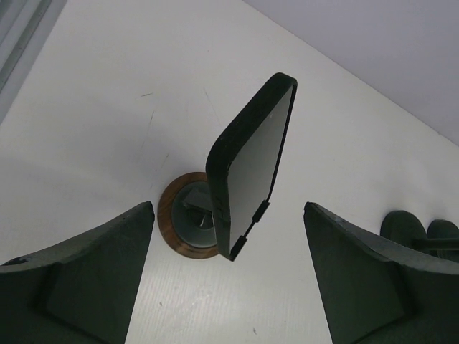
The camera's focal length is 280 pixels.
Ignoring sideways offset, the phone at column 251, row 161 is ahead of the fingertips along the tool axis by 20 mm.
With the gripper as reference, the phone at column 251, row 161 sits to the right.
